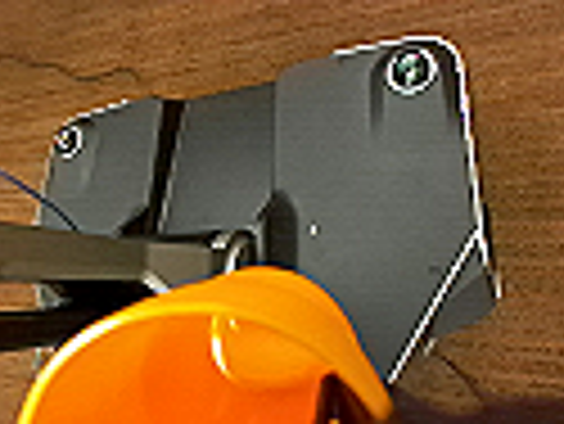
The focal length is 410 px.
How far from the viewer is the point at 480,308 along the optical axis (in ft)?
1.58

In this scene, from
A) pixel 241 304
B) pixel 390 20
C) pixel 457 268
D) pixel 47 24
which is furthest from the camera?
pixel 47 24

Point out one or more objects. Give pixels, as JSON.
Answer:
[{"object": "orange bowl", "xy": [218, 363]}]

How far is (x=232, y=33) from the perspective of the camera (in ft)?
2.87

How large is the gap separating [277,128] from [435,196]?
21.2 centimetres

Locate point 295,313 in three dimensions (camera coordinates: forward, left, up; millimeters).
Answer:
(132, -4, -33)

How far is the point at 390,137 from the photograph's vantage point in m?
0.46

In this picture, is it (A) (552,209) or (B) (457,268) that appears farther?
(A) (552,209)

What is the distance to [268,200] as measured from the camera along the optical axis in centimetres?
47.8

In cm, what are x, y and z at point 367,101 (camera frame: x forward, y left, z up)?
(48.1, -10.2, 13.1)

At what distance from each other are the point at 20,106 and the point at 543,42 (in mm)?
1228

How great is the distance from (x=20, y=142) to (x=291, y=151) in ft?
3.10

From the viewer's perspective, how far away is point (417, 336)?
0.39 m

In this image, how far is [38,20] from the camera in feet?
3.52

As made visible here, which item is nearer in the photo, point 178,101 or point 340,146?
point 340,146

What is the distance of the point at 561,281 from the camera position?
531mm

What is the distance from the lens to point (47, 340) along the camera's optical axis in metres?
0.30

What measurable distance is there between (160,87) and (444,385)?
0.80m
